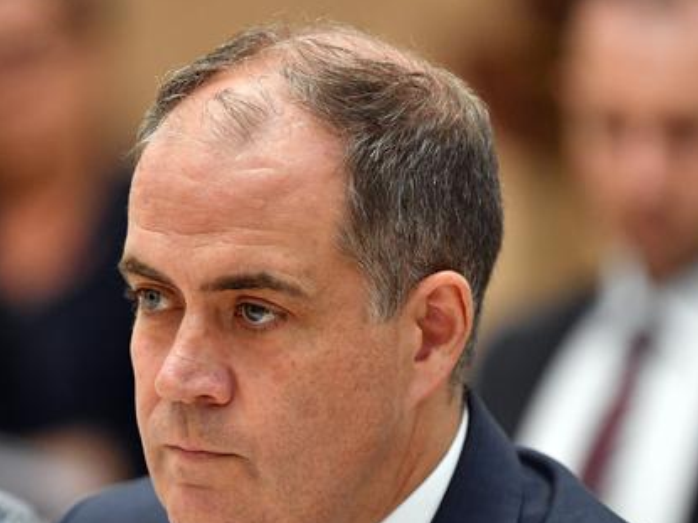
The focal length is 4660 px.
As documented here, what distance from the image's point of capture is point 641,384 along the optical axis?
9.60 metres

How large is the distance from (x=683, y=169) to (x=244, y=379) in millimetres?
4574

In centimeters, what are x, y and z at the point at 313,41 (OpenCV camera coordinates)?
(-4, -26, 553)

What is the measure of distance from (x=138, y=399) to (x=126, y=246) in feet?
0.58

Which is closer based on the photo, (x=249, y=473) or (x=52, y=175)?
(x=249, y=473)

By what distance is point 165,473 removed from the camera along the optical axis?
17.5 ft

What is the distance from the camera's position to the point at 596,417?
31.6 feet

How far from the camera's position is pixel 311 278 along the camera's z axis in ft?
17.0

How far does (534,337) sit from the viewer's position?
10244mm

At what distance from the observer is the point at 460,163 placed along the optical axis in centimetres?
546

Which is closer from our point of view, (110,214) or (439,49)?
(110,214)

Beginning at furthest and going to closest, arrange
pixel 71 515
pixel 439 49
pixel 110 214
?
pixel 439 49 → pixel 110 214 → pixel 71 515

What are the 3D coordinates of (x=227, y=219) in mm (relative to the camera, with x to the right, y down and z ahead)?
(-135, -47, 5175)

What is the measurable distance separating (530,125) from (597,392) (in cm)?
811

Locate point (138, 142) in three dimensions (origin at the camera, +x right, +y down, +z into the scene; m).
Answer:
(-0.25, -0.14, 5.59)

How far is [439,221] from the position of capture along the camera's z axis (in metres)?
5.40

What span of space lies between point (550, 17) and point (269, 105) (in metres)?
12.2

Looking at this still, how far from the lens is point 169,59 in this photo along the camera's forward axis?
17.2m

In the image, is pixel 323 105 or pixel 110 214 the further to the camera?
pixel 110 214

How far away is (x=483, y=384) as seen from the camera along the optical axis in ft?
33.5

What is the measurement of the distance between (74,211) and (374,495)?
6.99 m

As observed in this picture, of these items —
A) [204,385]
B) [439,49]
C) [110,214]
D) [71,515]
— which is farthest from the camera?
[439,49]

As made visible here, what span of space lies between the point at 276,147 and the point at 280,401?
0.94 feet
